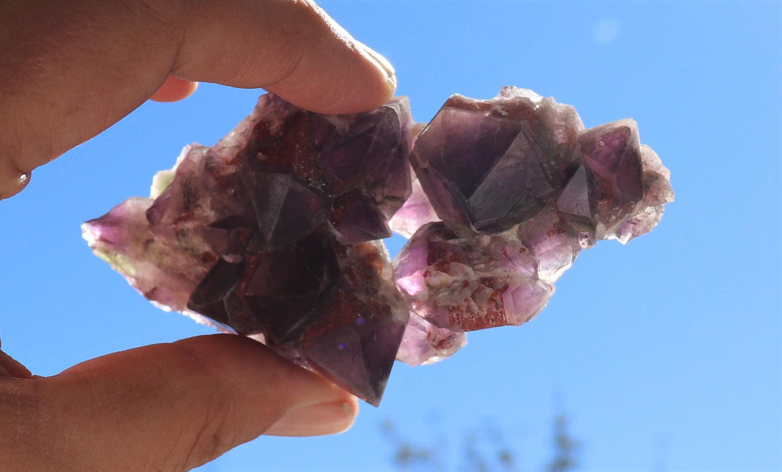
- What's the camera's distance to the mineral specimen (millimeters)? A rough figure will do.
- 168 mm.
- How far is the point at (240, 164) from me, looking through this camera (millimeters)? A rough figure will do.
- Close to 169 mm.
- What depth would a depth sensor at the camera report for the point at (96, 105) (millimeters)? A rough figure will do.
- I'd estimate 147 mm.
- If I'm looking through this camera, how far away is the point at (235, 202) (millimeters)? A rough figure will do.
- It's roughly 169 mm from the lens.
